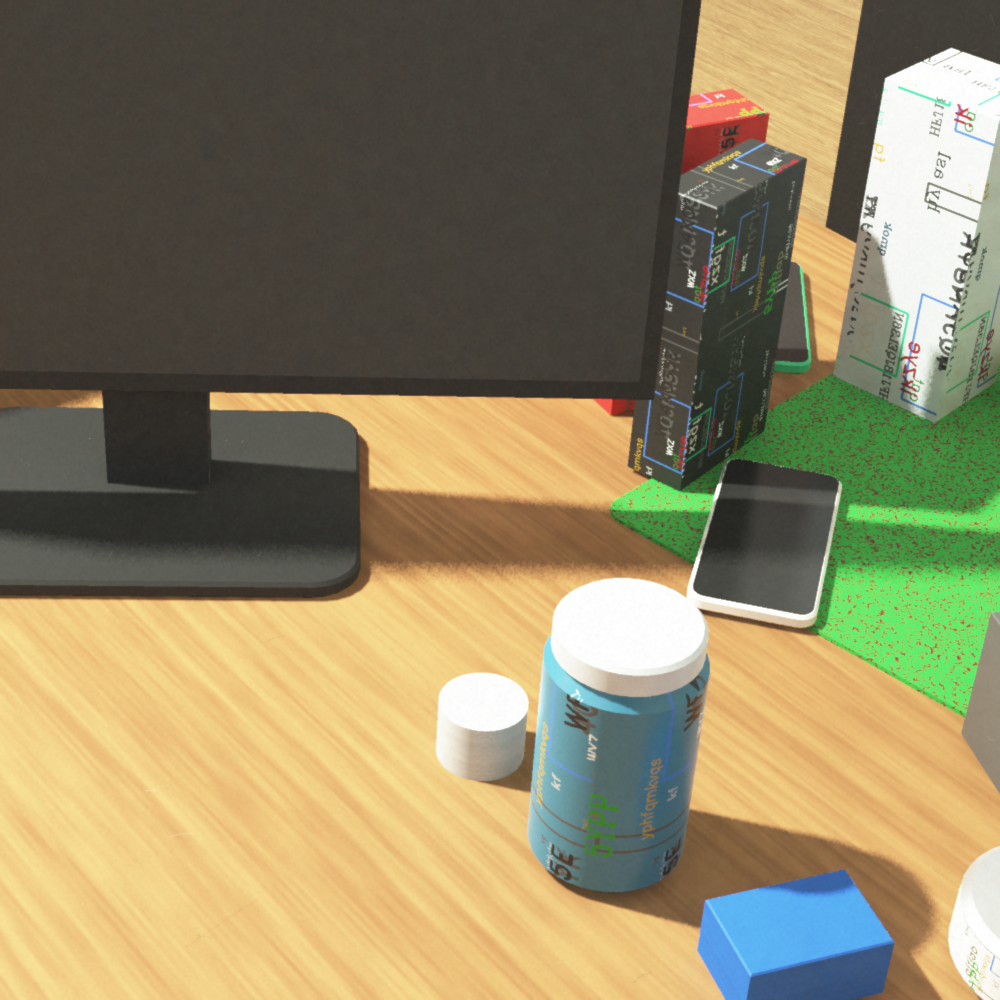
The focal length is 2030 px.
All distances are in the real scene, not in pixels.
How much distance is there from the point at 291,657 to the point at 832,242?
0.594m

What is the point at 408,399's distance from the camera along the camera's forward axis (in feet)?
3.994

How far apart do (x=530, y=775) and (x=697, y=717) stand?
0.128m

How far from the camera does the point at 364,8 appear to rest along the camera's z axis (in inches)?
37.59

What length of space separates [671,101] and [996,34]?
5.678 ft

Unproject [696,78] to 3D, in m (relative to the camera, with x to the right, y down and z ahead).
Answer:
(0.331, -0.711, 3.424)

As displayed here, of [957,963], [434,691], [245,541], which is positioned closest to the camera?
[957,963]

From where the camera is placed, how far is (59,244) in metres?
1.014

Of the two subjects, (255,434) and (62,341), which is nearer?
(62,341)

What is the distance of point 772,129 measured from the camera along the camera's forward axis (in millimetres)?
3267

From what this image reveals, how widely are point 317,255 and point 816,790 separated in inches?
14.25

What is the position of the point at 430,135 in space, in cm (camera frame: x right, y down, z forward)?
(-3.4, -17.8, 99.3)

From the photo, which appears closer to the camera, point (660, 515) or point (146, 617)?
point (146, 617)

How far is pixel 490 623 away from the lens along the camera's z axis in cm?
104.2

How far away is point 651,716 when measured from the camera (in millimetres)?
826

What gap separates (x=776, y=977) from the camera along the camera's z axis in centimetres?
81.8

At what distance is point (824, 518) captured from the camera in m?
1.119
